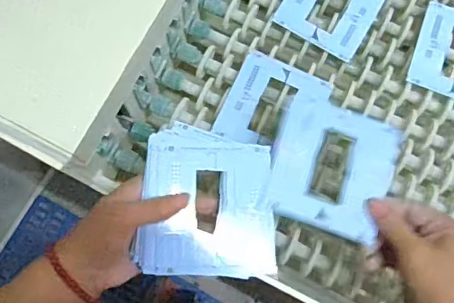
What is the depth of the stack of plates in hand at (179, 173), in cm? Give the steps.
Endpoints: (177, 121), (177, 276)
Physical size ≈ 13.5 cm
Size in pixels = 276 - 121 = 155 px
Focal length ≈ 470 px
Distance = focal length × physical size / size in pixels = 470 × 13.5 / 155 = 40.9 cm
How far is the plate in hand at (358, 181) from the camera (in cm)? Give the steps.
Endpoints: (272, 148), (390, 186)
Physical size ≈ 11.2 cm
Size in pixels = √((390 - 272)² + (186 - 148)²) = 124 px
Distance = focal length × physical size / size in pixels = 470 × 11.2 / 124 = 42.5 cm
